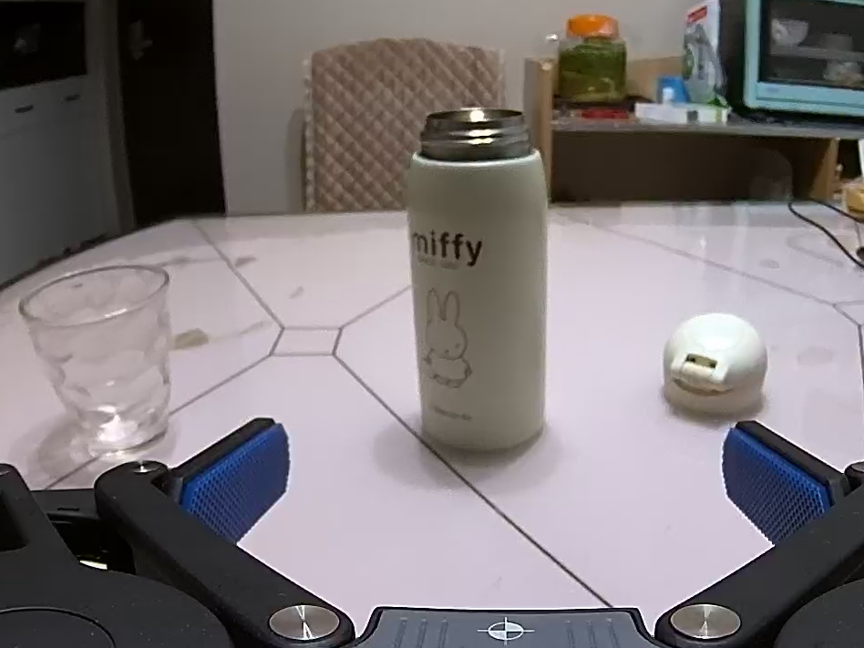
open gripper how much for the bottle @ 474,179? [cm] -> 6.2
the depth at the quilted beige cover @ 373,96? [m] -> 1.376
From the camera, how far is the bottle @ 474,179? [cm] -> 29.4
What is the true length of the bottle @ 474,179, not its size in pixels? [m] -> 0.166
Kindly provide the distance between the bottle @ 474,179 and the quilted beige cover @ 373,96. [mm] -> 1153
